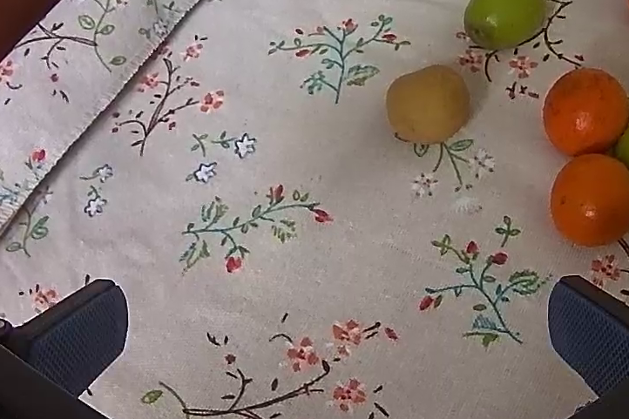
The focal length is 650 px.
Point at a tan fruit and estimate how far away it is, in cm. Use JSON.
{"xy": [427, 102], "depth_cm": 22.4}
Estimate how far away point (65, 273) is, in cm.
23.0
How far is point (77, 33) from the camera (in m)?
0.26
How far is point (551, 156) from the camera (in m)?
0.23
